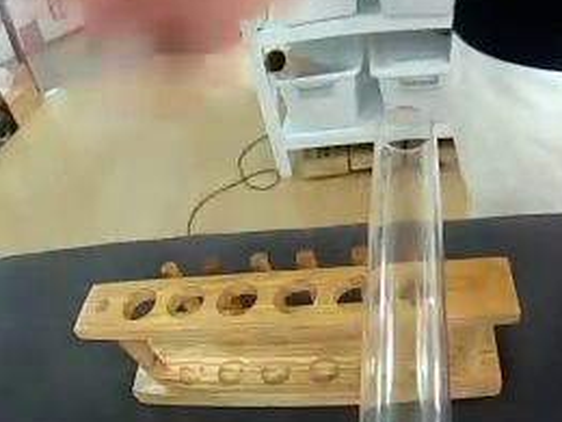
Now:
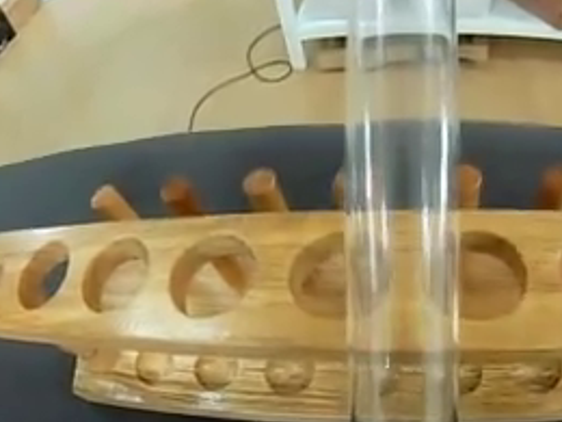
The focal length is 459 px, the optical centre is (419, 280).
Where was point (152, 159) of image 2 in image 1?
[177, 250]
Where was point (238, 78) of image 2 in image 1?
[231, 186]
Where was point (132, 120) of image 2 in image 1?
[135, 221]
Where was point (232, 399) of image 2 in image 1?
[241, 390]
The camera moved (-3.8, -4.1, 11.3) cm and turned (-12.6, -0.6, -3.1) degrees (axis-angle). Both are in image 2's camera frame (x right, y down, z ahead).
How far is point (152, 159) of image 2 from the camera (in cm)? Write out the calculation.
Match in image 1: (177, 250)
Lens distortion: too large to triangulate
Depth by eye ≈ 22.8 cm
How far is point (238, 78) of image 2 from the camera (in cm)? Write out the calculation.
Match in image 1: (231, 186)
Lens distortion: too large to triangulate
Depth by eye ≈ 143.0 cm
